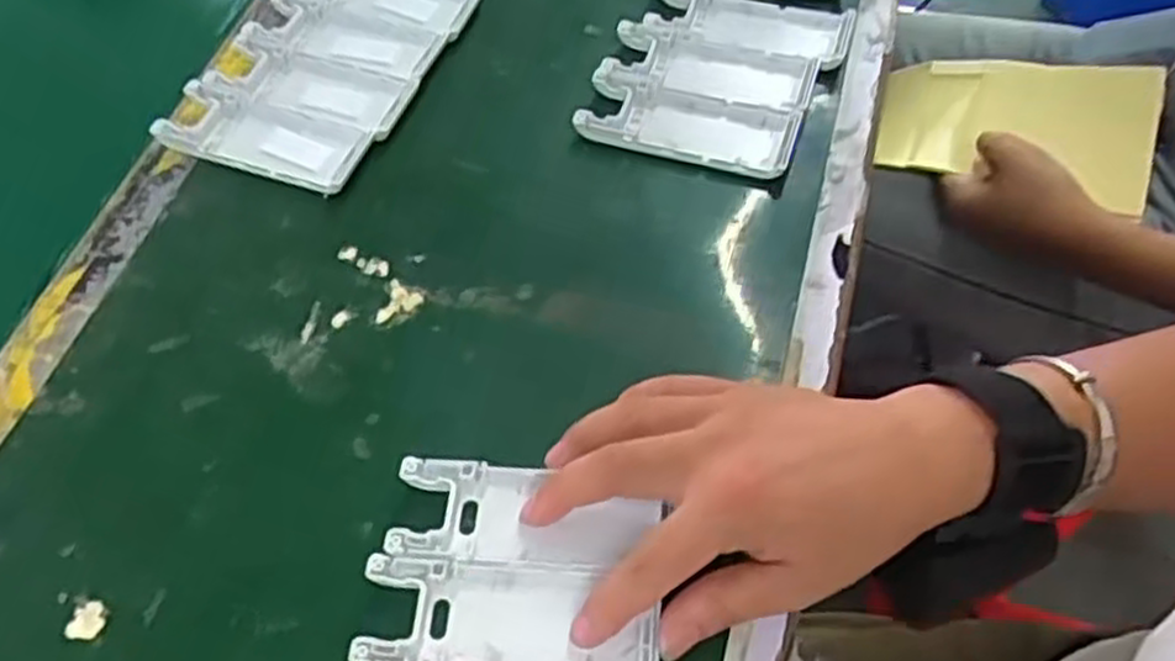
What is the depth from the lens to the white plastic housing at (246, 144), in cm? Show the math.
Edge pixels: (158, 119), (351, 175)
True size across the line of sight: about 9.9 cm
Size in the image = sqrt((351 - 158)^2 + (175 - 119)^2) = 201 px
Focal length: about 930 px
Distance from the camera = focal length * true size / size in the image = 930 * 9.9 / 201 = 45.8 cm
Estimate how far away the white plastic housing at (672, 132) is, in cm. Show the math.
Edge pixels: (574, 111), (792, 152)
True size across the line of sight: about 10.9 cm
Size in the image = sqrt((792 - 574)^2 + (152 - 111)^2) = 222 px
Distance from the camera = focal length * true size / size in the image = 930 * 10.9 / 222 = 45.7 cm
